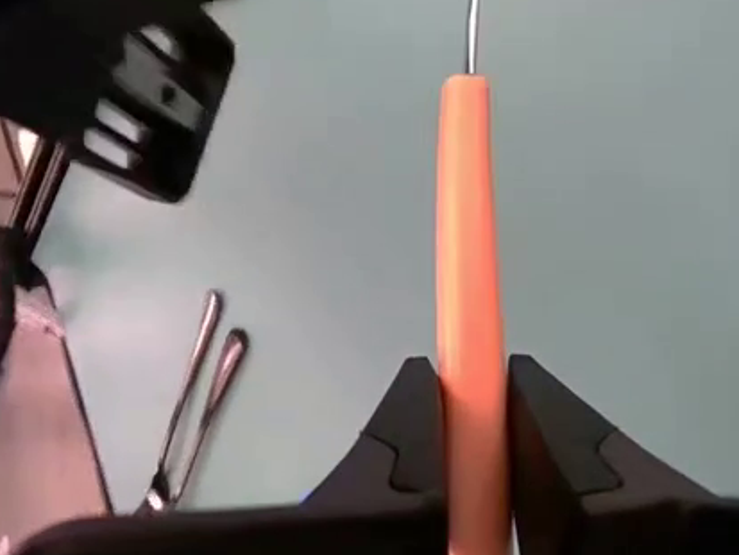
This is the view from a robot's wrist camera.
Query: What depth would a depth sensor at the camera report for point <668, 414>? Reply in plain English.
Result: Along the camera's viewing axis, point <668, 414> is 189 mm out.
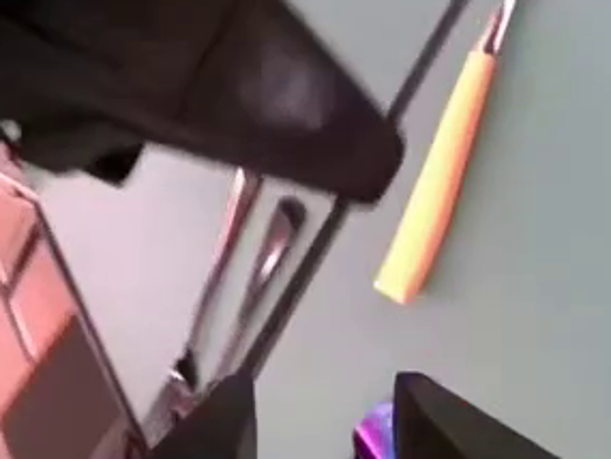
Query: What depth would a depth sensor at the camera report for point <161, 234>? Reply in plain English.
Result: Along the camera's viewing axis, point <161, 234> is 446 mm out.
